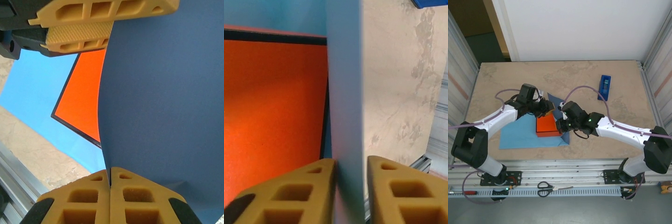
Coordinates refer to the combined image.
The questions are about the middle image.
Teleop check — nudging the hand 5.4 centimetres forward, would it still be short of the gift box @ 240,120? no
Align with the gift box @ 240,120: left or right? The gift box @ 240,120? left.
